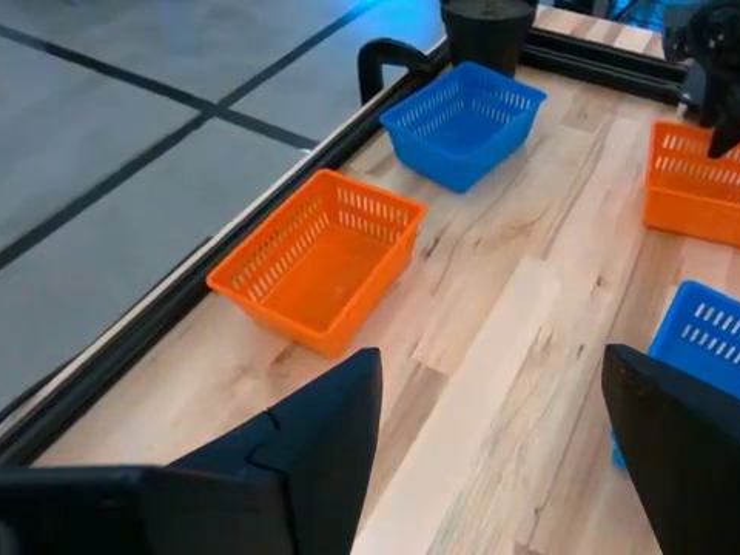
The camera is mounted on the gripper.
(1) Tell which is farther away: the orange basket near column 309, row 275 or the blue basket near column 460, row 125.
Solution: blue basket
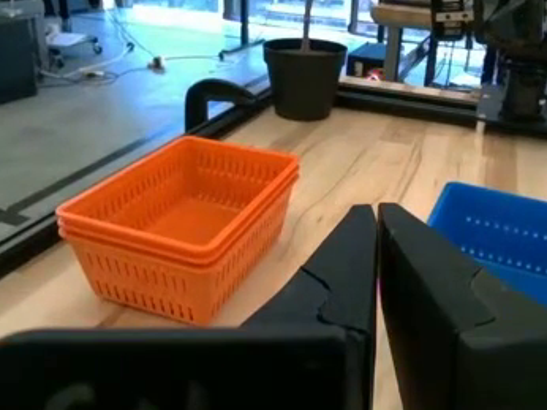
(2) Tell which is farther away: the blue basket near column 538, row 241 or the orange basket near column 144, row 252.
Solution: blue basket
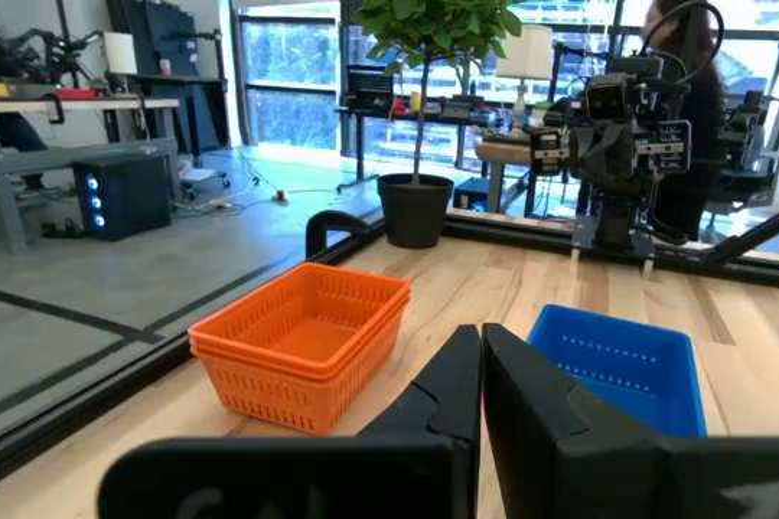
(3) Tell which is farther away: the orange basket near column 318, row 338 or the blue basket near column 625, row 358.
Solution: orange basket
